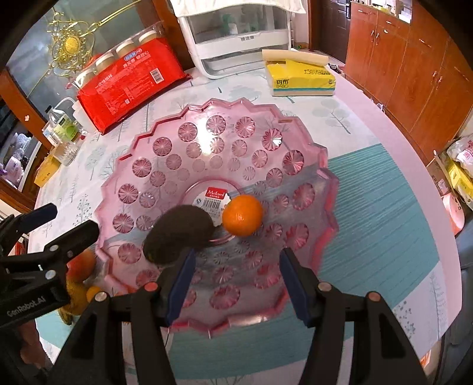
To pick up the orange near 242,215, how wide is it across? Answer in a sentence.
The orange near 242,215 has a width of 0.039m.

What's the depth of the orange near 242,215 in this frame? Answer in a sentence.
Measured from the camera, the orange near 242,215 is 0.177m away.

